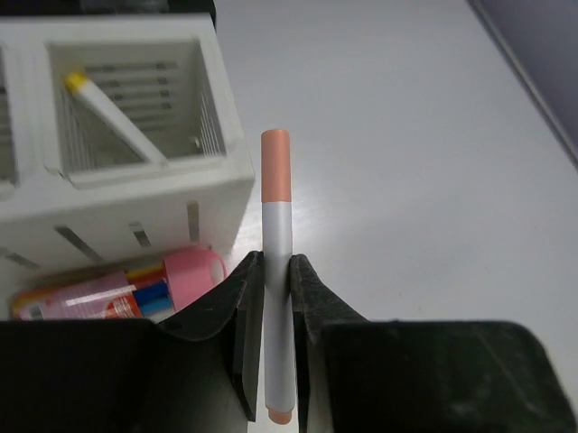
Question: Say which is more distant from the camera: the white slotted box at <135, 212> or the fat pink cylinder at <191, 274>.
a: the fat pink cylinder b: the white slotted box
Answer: a

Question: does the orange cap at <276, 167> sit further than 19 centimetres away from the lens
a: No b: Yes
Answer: a

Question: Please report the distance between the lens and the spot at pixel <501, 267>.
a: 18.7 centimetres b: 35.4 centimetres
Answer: b

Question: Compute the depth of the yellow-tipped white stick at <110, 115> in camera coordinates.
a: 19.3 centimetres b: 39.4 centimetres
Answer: a

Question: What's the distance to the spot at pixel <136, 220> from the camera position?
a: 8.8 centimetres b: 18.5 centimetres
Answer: b

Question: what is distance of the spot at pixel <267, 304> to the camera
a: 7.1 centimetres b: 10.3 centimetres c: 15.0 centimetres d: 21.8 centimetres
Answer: c

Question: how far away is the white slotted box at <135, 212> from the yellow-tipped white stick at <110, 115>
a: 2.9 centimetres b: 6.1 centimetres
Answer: b

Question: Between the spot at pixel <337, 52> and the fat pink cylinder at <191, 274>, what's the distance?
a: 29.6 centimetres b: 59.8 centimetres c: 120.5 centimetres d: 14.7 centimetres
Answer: a

